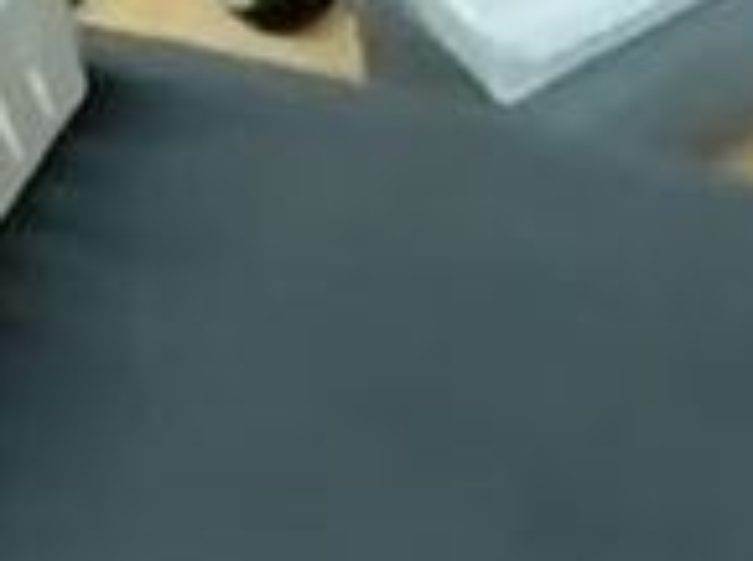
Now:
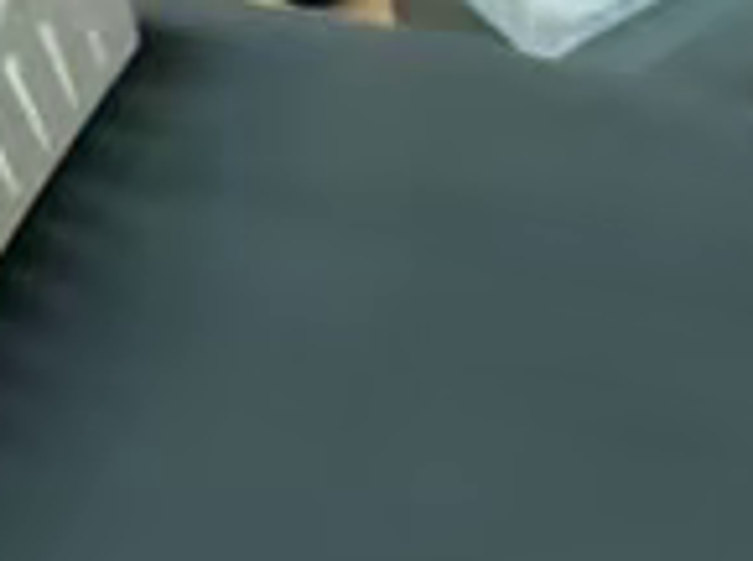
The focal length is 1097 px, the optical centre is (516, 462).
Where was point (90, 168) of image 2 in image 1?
[36, 223]
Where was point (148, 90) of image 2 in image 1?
[96, 141]
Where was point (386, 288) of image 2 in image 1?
[334, 362]
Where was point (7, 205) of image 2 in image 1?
out of view
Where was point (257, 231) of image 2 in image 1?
[202, 297]
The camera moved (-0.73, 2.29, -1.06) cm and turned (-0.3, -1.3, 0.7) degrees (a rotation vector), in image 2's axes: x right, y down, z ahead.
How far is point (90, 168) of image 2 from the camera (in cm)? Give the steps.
Match in image 1: (36, 223)
Lens distortion: too large to triangulate
Estimated depth ≈ 36.2 cm
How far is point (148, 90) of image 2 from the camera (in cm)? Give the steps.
Match in image 1: (96, 141)
Lens distortion: too large to triangulate
Estimated depth ≈ 37.6 cm
